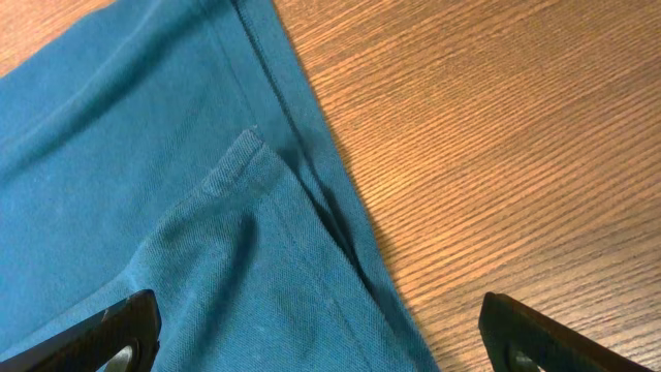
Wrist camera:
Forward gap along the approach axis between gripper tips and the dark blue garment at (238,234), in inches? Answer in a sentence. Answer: The forward offset of the dark blue garment at (238,234) from the gripper's fingertips along the approach axis is 3 inches.
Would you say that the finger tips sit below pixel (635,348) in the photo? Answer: No.
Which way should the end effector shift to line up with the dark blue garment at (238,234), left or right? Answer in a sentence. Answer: The lateral correction needed for the dark blue garment at (238,234) is to the left.
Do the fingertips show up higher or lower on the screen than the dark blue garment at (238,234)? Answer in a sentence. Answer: The fingertips are lower in the picture.
